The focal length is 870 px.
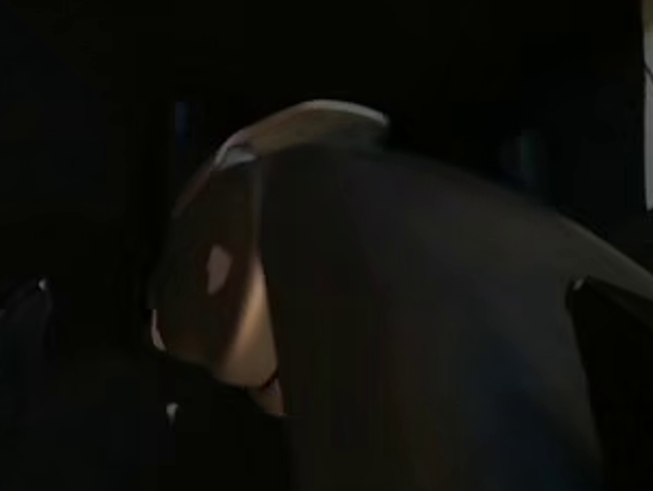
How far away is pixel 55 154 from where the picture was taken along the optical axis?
0.560 meters

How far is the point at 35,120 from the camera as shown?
1.818 ft

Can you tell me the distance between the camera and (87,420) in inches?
22.50

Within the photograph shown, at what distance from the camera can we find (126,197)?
1.878ft

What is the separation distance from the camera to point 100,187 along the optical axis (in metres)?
0.571

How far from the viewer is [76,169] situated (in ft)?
1.855

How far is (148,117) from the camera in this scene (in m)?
0.568

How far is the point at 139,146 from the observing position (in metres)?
0.569
